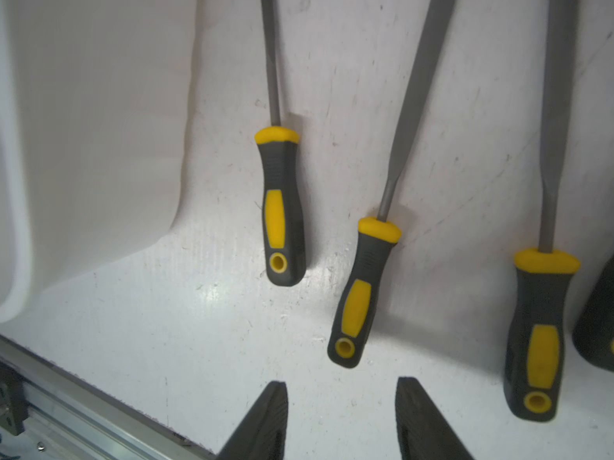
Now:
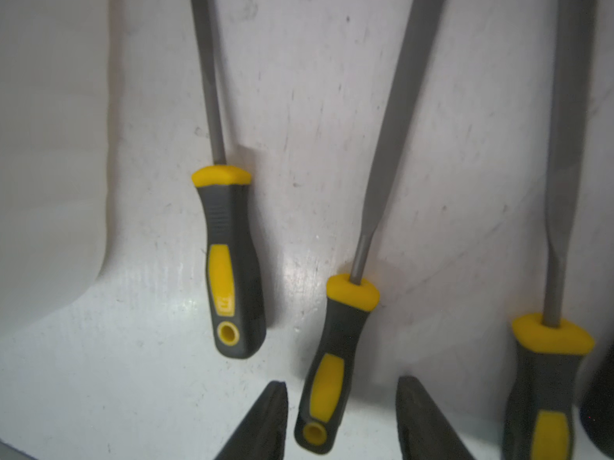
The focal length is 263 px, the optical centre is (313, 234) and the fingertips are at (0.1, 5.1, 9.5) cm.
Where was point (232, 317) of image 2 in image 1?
[282, 248]
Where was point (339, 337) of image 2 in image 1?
[367, 265]
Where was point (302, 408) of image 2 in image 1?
[335, 326]
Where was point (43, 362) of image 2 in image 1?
[118, 304]
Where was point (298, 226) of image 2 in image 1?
[335, 179]
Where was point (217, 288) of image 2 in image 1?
[271, 224]
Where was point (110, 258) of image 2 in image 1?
[180, 212]
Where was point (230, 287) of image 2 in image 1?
[281, 223]
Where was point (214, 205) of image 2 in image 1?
[270, 158]
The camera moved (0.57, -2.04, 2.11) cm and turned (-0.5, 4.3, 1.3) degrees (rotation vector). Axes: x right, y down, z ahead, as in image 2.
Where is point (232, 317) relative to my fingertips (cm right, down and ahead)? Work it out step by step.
In image 1: (282, 248)
Lens distortion: small
Without the rotation = (282, 248) rotated by (0.5, -4.3, -1.3) degrees = (262, 247)
Disparity in y = 247 - 317 = -70 px
Pixels from centre = 247 - 234 = 13 px
Depth = (focal length * move down - pixels from centre * move ahead) / disparity = (263 * (-2.04) - 13 * 2.11) / (-70) = (-536.52 - 27.43) / (-70) = -563.95 / (-70) = 8.1 cm
Right of the camera = (x - centre x) * depth / focal length = (232 - 313) * 8.1 / 263 = -2.5 cm
Down from the camera = (y - centre y) * depth / focal length = (317 - 234) * 8.1 / 263 = 2.6 cm
From the fingertips = (right, down, depth) - fingertips = (-2.5, 2.6, 8.1) - (0.1, 5.1, 9.5) = (-2.6, -2.5, -1.4) cm
Would the fingertips close on that exact spot? no
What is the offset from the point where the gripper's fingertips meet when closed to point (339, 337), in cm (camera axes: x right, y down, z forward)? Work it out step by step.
In image 1: (367, 265)
Lens distortion: small
Without the rotation = (367, 265) rotated by (0.5, -4.3, -1.3) degrees = (347, 261)
Disparity in y = 261 - 337 = -76 px
Pixels from centre = 261 - 234 = 27 px
Depth = (focal length * move down - pixels from centre * move ahead) / disparity = (263 * (-2.04) - 27 * 2.11) / (-76) = (-536.52 - 56.97) / (-76) = -593.49 / (-76) = 7.8 cm
Right of the camera ~ 0.8 cm
Down from the camera ~ 2.8 cm
From the fingertips = (right, down, depth) - fingertips = (0.8, 2.8, 7.8) - (0.1, 5.1, 9.5) = (0.7, -2.3, -1.7) cm
Would the fingertips close on that exact spot? no
